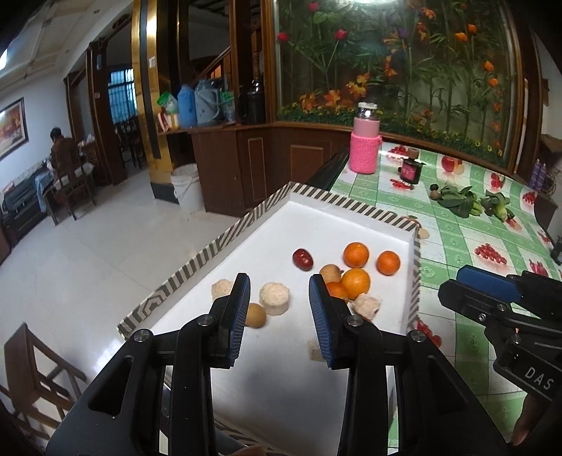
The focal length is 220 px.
<question>What is the distance between the camera and the spot at (382, 163)?</question>
<answer>598 mm.</answer>
<question>Find the distance between the spot at (158, 348) and the camera.</question>
<answer>65 mm.</answer>
<question>how far behind the spot at (337, 294), depth-wise, is the spot at (274, 210)?</question>
<answer>145 mm.</answer>
<question>I'm trying to tell which is farther from the camera, the spot at (313, 219) or the spot at (235, 221).</question>
<answer>The spot at (235, 221).</answer>
<question>From this vantage point, how far off is the spot at (352, 208)?</question>
<answer>323 mm.</answer>
<question>What's the spatial distance between the spot at (352, 208) and the spot at (235, 221)?</question>
<answer>1446 mm.</answer>
